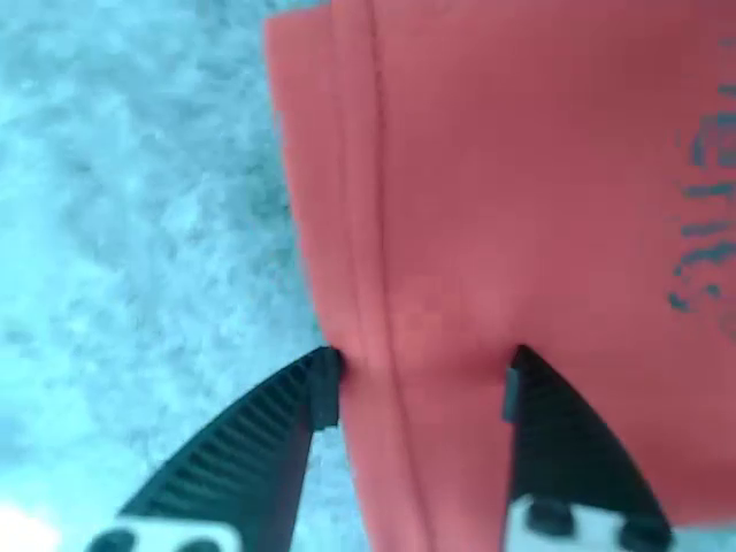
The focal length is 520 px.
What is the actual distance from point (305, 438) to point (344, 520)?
0.066m

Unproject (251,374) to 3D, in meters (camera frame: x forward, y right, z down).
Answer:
(0.128, -0.028, 0.024)

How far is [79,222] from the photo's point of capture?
0.105m

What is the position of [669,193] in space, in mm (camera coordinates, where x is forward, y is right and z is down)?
(105, 61, -17)

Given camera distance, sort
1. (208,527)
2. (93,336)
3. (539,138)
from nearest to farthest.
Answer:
(208,527) < (539,138) < (93,336)

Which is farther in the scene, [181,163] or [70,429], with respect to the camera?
[70,429]

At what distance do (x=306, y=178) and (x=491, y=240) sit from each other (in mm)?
41

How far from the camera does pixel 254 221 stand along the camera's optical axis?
108 mm

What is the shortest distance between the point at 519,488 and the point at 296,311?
60 mm

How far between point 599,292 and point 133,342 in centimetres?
10.7

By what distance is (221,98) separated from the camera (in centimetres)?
9.5

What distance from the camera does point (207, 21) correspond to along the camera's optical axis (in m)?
0.089

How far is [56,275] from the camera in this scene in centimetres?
11.1

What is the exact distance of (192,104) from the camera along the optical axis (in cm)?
9.5

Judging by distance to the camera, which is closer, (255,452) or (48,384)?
(255,452)

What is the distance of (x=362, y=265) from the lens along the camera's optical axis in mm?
111

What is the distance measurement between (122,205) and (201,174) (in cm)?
1.8

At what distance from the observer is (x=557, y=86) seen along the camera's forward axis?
0.094 meters

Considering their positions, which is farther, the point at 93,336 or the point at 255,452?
the point at 93,336

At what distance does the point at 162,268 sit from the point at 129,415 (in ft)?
0.152

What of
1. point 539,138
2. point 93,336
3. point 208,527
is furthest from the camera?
point 93,336

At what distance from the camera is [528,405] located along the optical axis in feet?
0.341

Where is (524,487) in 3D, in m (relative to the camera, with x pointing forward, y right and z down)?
(0.085, 0.026, 0.034)
